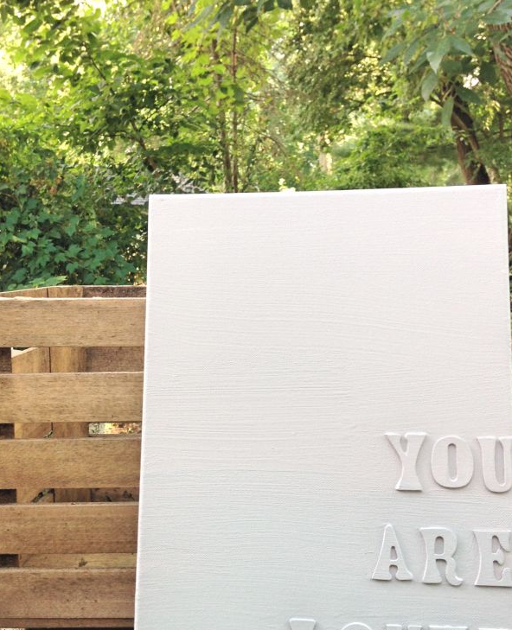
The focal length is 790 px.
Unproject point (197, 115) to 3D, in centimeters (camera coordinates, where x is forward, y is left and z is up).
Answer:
(571, 42, 145)

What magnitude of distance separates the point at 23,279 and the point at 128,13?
189 inches

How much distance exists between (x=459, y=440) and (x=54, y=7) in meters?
5.45

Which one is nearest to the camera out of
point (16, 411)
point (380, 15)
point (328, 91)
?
point (16, 411)

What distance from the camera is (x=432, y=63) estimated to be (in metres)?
2.77

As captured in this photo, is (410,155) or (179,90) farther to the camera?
(410,155)

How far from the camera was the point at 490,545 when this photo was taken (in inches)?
61.3

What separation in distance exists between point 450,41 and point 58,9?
12.9ft

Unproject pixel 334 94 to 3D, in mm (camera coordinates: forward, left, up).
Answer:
(9248, -920, 2593)

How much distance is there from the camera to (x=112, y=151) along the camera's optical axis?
228 inches

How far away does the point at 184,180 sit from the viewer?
5.83m

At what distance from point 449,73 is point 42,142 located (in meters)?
2.86

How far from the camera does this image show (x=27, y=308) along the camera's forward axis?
1.83 metres

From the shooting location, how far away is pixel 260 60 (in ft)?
29.0

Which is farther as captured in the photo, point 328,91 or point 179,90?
point 328,91

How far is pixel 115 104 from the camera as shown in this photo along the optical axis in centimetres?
537

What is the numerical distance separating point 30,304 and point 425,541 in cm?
102

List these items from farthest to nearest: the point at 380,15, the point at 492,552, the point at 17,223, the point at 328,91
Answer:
the point at 328,91 > the point at 380,15 > the point at 17,223 > the point at 492,552

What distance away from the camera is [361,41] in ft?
27.1

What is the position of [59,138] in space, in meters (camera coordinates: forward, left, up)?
(5.33, 1.33, 1.19)

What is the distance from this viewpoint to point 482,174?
8613mm

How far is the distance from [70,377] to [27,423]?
1.00 ft

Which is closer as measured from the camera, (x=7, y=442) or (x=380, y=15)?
(x=7, y=442)
